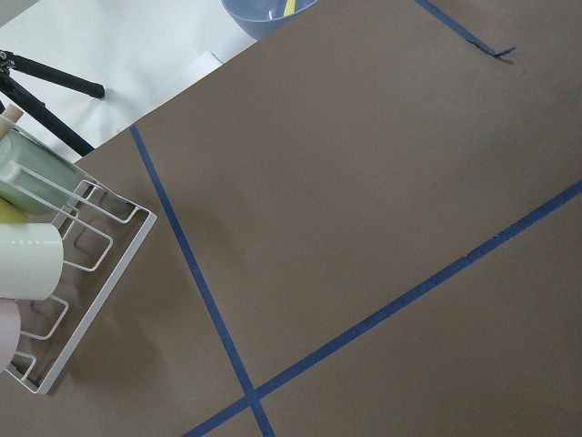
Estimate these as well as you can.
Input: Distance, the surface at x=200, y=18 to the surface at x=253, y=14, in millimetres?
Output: 181
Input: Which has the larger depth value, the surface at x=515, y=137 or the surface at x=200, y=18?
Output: surface at x=200, y=18
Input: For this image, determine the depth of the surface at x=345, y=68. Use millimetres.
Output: 514
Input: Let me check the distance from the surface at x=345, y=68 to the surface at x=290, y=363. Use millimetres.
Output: 346
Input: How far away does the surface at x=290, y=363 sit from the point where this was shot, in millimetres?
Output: 391
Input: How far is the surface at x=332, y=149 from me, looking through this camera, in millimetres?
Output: 472
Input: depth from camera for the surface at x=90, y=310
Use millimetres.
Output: 466
